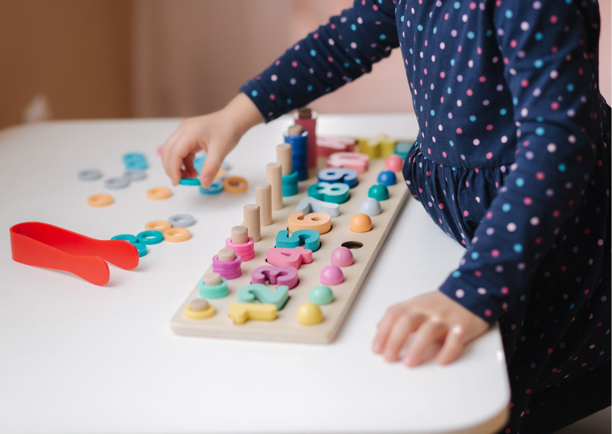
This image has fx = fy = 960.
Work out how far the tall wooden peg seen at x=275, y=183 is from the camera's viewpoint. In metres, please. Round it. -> ~1.14 metres
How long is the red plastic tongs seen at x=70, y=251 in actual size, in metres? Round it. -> ~0.14 metres
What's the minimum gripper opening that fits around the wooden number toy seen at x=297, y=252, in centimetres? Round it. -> ~16 centimetres
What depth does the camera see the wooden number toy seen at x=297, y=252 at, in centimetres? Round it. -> ~99 centimetres
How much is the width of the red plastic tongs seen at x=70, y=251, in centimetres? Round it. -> ~4 centimetres
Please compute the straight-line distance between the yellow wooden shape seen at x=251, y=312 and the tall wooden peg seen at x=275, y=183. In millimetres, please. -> ~284 millimetres
